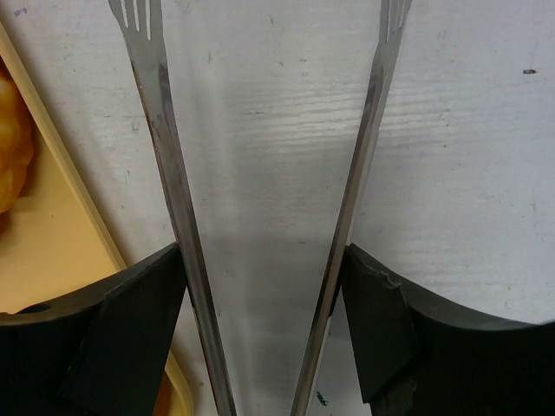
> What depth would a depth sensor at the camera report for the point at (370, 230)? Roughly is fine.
6 inches
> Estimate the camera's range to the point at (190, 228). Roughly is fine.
6 inches
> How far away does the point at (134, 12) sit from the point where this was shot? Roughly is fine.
6 inches
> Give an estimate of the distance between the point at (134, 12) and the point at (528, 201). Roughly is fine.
7 inches
